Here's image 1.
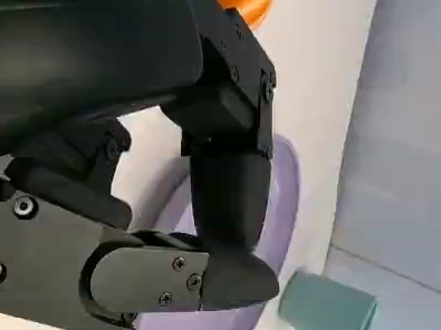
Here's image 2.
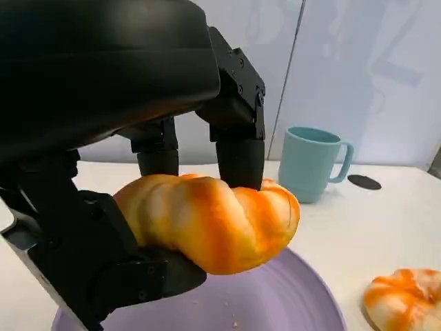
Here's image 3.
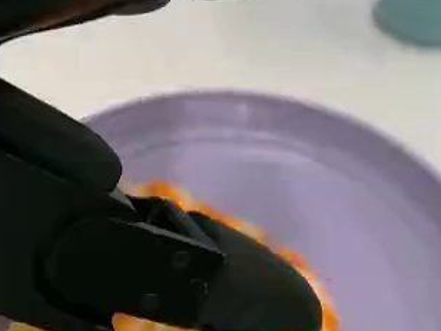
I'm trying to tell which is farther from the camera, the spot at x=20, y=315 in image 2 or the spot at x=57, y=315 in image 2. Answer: the spot at x=20, y=315 in image 2
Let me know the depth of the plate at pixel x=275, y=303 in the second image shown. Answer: 22.8 cm
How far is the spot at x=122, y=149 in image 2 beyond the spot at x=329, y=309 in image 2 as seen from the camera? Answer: 25.0 cm
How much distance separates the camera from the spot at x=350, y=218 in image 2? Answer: 37.0 cm
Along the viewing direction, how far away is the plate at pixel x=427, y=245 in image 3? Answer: 23.9 cm
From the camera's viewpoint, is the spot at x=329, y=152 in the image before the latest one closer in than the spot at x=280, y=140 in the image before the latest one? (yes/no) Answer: yes
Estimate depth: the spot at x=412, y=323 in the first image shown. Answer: 57.5 cm
